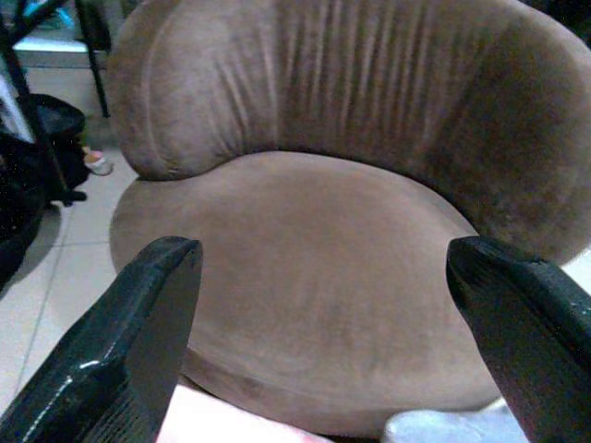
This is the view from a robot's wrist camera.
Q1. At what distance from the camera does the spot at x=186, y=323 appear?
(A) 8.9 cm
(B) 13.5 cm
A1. (A) 8.9 cm

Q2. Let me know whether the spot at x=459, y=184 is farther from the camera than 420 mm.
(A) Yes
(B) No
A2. (A) Yes

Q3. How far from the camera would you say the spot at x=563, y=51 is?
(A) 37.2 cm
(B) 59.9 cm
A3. (B) 59.9 cm

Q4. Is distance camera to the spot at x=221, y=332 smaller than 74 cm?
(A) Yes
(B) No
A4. (A) Yes

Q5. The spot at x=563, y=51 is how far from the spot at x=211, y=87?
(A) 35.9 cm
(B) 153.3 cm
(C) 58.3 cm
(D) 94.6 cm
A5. (C) 58.3 cm

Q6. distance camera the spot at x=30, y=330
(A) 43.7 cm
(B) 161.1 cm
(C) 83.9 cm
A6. (C) 83.9 cm

